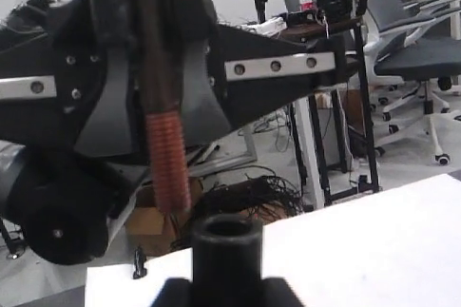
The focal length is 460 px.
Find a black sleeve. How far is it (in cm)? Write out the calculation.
Pixel: (226, 296)
Endpoints: (192, 289), (261, 289)
Size in pixels = 261 − 192 = 69 px
Physical size ≈ 1.7 cm
Depth = focal length × physical size ÷ size in pixels = 460 × 1.7 ÷ 69 = 11.3 cm
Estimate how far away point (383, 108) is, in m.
3.191
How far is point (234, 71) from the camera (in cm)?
18.8
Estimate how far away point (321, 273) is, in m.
0.619
